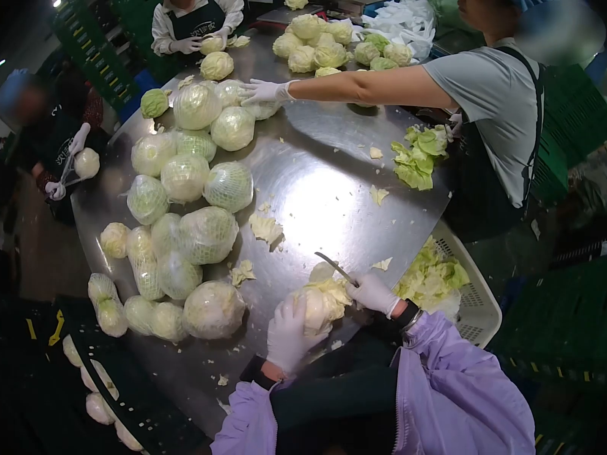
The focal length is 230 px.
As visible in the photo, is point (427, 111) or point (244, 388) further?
point (427, 111)

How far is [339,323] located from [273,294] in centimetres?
17.6

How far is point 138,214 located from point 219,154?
31.8cm

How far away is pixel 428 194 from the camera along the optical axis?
0.599 metres

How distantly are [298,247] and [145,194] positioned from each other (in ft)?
1.362

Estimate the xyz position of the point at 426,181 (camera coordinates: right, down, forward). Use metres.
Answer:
(0.356, -0.134, 0.601)

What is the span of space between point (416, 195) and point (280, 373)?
56.2cm

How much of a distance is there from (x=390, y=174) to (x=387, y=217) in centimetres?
13.0

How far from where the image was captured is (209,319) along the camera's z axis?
430 mm

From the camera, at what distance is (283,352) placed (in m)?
0.385

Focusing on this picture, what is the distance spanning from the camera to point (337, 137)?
26.11 inches

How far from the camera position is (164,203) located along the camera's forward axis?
51.9cm

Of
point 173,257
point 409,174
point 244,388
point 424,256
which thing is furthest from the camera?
point 424,256

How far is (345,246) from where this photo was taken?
583 mm

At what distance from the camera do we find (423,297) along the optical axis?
0.803m

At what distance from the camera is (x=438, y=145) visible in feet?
1.947

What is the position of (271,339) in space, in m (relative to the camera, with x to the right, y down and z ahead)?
(-0.061, 0.214, 0.407)

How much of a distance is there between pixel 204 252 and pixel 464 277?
3.111 ft

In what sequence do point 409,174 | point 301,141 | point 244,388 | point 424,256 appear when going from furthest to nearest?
point 424,256
point 301,141
point 409,174
point 244,388

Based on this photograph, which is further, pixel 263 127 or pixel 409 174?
pixel 263 127

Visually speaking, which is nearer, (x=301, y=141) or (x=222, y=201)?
(x=222, y=201)

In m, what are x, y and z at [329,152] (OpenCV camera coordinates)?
(0.076, -0.218, 0.652)

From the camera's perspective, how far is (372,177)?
0.624m
